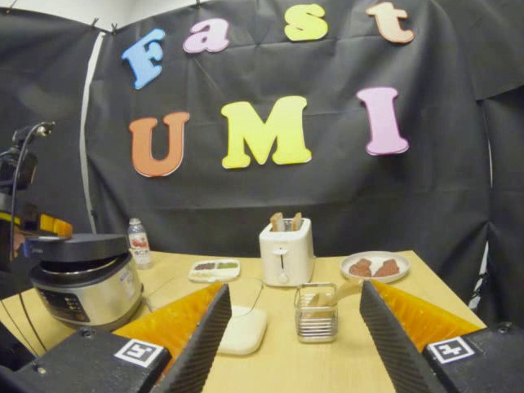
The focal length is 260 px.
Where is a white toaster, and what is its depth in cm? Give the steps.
Pixel: (288, 254)
Edge pixels: (260, 256), (312, 250)
Apparent span = √((312 − 260)² + (256 − 250)²) = 52 px
True span ≈ 13.1 cm
Depth = focal length × true span / apparent span = 260 × 13.1 / 52 = 65.5 cm
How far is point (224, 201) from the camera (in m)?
1.00
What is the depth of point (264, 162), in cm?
99.5
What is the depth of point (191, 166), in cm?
101.6
